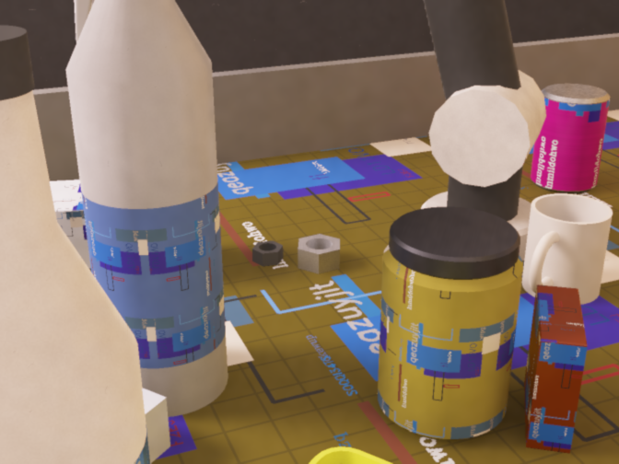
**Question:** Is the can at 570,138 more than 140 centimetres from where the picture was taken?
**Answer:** no

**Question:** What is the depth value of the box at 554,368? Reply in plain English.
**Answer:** Maybe 50.3 centimetres.

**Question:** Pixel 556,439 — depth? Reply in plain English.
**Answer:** 52.4 centimetres.

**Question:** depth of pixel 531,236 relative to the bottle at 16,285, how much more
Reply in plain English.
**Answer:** It's 44.8 centimetres deeper.

